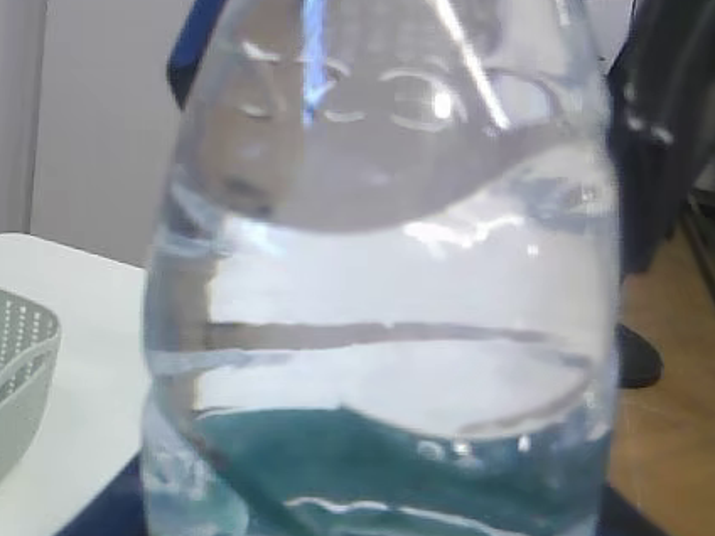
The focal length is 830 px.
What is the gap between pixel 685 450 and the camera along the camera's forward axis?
238.0 cm

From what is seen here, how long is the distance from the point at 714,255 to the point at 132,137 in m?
3.080

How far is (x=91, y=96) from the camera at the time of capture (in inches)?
75.06

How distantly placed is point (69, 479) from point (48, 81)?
1.586 metres

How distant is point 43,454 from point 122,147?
1500mm

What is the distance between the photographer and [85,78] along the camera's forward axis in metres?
1.889

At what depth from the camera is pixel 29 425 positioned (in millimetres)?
511

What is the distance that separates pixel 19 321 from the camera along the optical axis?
53.8 cm

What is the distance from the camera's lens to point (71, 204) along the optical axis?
2.036 m

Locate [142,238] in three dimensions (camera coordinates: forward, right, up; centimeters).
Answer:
(204.2, -53.2, 7.3)

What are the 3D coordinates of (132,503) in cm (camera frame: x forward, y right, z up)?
(9.4, -2.6, -2.7)

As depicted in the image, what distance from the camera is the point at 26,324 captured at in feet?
1.761

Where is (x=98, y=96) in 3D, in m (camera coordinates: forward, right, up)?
(1.903, -0.595, 0.393)

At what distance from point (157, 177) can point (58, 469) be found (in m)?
1.498

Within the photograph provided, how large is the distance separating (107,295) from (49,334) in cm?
22.5

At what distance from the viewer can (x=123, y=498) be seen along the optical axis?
96 millimetres

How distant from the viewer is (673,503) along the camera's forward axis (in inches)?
84.17
